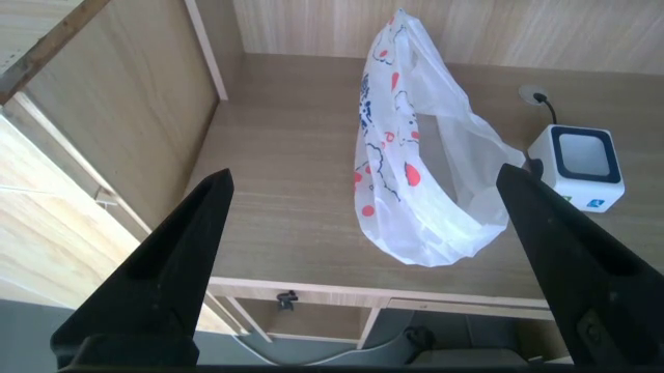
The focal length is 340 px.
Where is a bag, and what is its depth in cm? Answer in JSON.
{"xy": [416, 187], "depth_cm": 38.9}
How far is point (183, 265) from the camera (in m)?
0.088
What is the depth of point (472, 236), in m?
0.387
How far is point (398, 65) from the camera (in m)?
0.434
